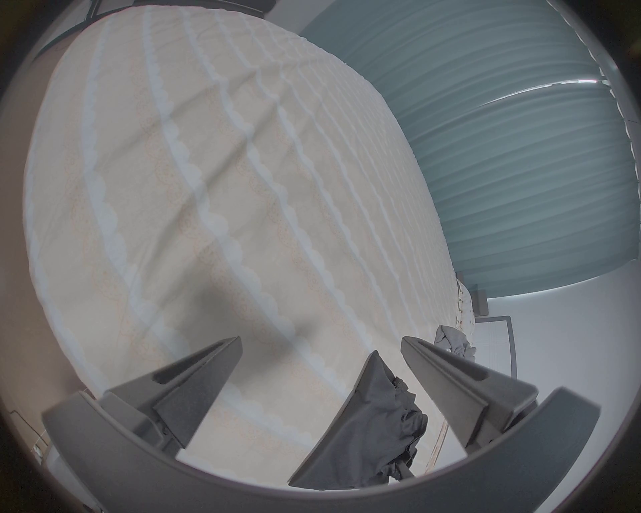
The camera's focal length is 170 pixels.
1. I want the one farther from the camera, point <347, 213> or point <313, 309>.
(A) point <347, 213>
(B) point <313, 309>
(A) point <347, 213>
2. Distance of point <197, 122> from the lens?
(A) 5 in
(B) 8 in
(A) 5 in
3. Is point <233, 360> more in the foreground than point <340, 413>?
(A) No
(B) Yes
(B) Yes
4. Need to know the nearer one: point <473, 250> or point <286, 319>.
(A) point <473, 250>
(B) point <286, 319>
(B) point <286, 319>
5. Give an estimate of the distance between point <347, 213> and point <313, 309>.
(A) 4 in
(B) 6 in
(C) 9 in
(B) 6 in
